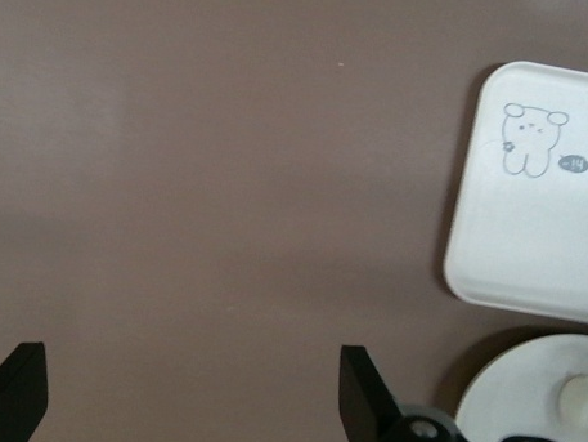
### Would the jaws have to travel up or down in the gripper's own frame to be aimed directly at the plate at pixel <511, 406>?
Down

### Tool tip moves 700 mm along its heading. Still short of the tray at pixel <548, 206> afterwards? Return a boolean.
False

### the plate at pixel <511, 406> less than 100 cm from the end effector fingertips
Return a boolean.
True

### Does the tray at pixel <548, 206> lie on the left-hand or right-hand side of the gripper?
right

